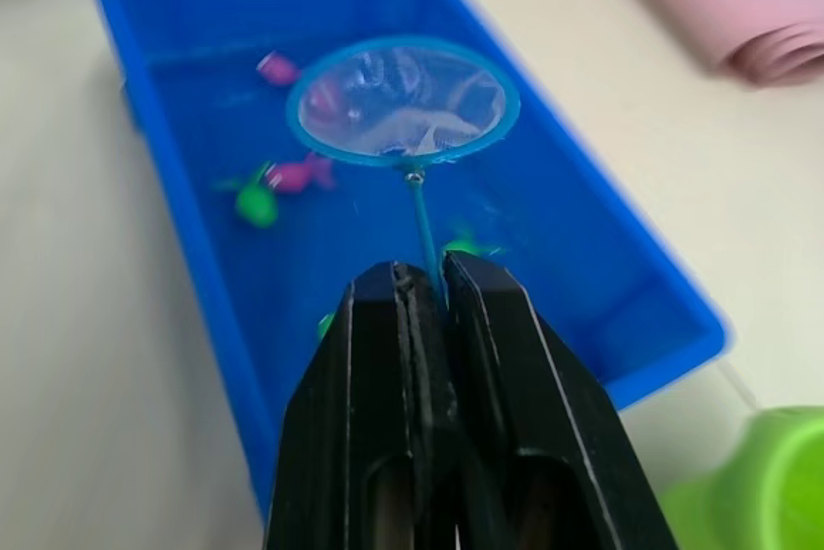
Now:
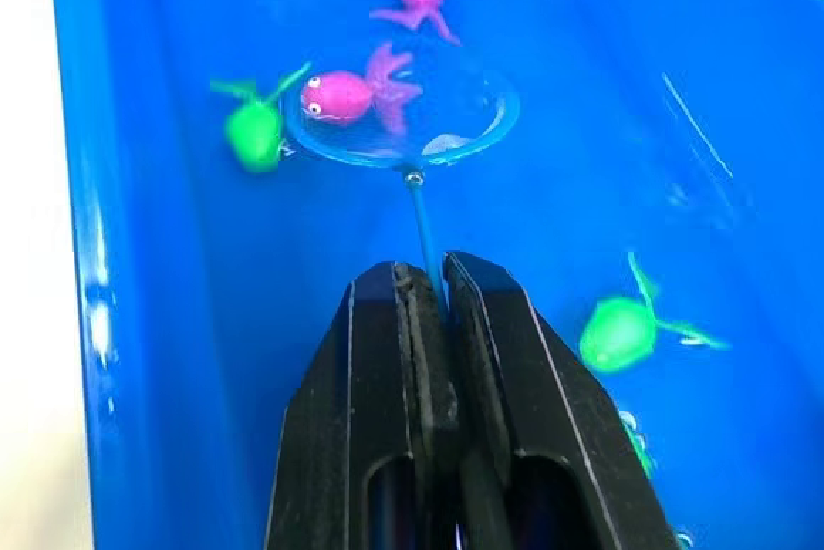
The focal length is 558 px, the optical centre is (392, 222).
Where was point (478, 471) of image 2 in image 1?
on the gripper
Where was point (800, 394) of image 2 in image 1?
[573, 318]
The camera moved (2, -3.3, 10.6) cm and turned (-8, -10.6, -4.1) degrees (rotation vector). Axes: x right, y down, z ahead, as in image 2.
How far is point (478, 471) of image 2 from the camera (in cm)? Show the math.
Match in image 1: it moves with the camera, so can't triangulate
Estimated depth ≈ 6.0 cm
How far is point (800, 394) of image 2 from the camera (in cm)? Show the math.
Match in image 1: (573, 318)
Lens distortion: too large to triangulate
Estimated depth ≈ 16.8 cm
